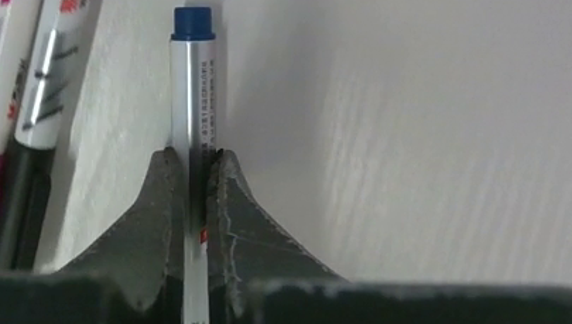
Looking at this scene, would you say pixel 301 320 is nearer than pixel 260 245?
Yes

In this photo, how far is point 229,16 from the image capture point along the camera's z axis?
0.472ft

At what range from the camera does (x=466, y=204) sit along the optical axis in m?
0.161

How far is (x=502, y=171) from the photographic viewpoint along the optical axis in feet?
0.522

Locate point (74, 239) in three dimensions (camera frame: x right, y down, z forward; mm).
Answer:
(-55, 20, 155)

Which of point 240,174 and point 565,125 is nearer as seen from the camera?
point 240,174

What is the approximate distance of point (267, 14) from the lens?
5.68 inches

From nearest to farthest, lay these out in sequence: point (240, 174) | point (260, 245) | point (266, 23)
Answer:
point (260, 245) → point (240, 174) → point (266, 23)

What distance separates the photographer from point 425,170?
0.517 ft

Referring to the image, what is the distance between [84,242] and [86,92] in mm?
39

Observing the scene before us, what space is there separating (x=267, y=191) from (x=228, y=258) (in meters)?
0.071

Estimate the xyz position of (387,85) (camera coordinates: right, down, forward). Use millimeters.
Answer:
(24, -19, 151)

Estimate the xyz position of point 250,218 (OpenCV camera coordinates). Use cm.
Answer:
(-0.6, 0.9, 10.1)

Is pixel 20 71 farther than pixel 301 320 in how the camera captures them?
Yes

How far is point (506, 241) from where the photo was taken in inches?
6.45

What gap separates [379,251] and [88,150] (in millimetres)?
78

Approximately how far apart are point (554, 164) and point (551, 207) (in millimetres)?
11

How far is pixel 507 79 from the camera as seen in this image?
0.153 metres

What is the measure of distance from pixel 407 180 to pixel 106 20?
84 millimetres

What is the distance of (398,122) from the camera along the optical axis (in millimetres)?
154

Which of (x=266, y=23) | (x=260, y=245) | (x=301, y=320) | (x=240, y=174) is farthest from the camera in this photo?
(x=266, y=23)

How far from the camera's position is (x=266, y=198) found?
0.157 meters

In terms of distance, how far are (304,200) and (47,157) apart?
64 mm
